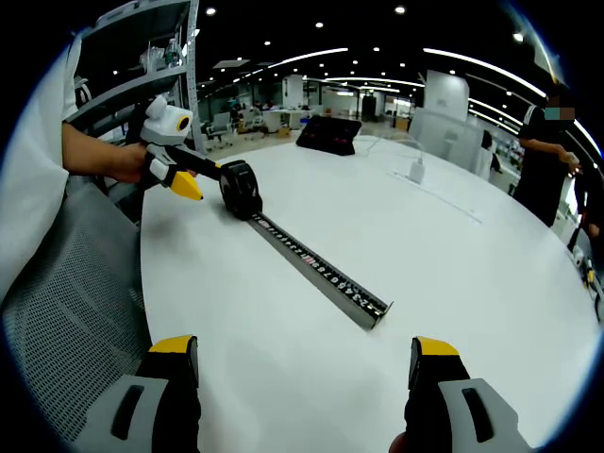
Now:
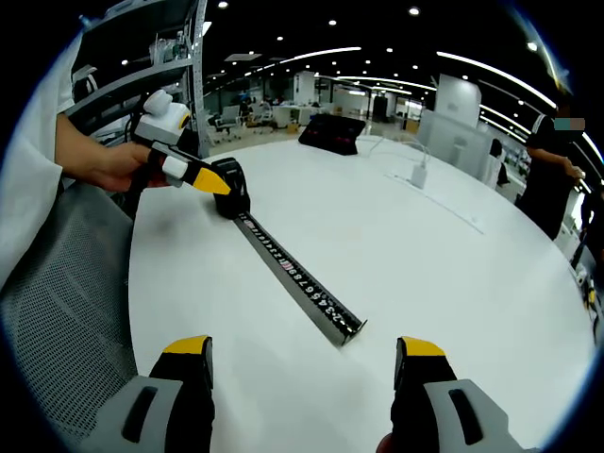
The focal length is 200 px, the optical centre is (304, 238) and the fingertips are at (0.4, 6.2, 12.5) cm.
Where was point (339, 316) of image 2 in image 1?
[366, 302]
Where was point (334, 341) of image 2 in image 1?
[362, 325]
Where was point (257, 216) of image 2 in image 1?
[270, 216]
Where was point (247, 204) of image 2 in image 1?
[259, 204]
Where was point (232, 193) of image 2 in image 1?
[245, 195]
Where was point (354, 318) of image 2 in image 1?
[380, 302]
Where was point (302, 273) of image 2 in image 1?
[325, 265]
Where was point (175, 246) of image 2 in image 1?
[187, 249]
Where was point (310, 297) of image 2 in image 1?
[336, 287]
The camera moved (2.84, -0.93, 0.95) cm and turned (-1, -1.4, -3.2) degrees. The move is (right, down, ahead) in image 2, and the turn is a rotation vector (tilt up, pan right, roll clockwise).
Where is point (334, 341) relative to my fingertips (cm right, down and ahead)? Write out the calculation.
Match in image 1: (362, 325)
Lens distortion: too large to triangulate
Estimated depth ~ 16.0 cm
Right of the camera ~ 2.7 cm
Down from the camera ~ 9.1 cm
From the fingertips = (right, down, depth) - fingertips = (2.7, 9.1, 16.0) - (0.4, 6.2, 12.5) = (2.3, 2.9, 3.5) cm
Would closing now pinch that exact spot? no
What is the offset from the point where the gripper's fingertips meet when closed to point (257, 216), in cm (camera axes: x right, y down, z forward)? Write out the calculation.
Match in image 1: (270, 216)
Lens distortion: small
Corrected for the turn = (270, 216) rotated by (1, 1.4, 3.2) degrees = (276, 211)
Parallax in x = 276 - 257 = 19 px
Pixels from centre = 276 - 304 = -28 px
Depth = (focal length * move right - pixels from centre * move ahead) / parallax = (200 * 2.84 - (-28) * 0.95) / 19 = (568 - (-26.6)) / 19 = 594.6 / 19 = 31.3 cm
Right of the camera ~ -7.5 cm
Down from the camera ~ -3.6 cm
From the fingertips = (right, down, depth) - fingertips = (-7.5, -3.6, 31.3) - (0.4, 6.2, 12.5) = (-7.9, -9.8, 18.8) cm
Would closing now pinch that exact spot? no
